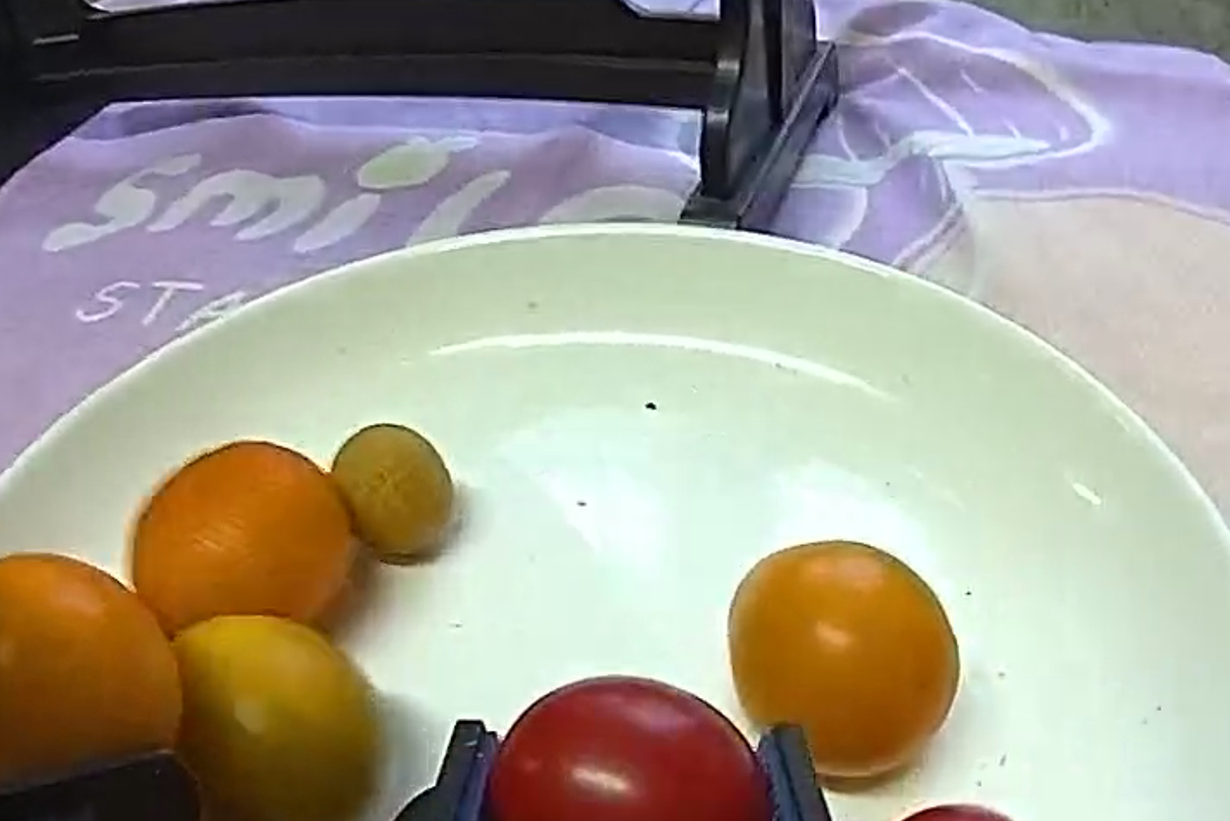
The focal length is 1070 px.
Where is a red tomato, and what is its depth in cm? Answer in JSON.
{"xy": [631, 795], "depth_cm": 10.4}
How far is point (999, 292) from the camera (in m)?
0.26
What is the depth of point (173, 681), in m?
0.15
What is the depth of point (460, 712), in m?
0.19
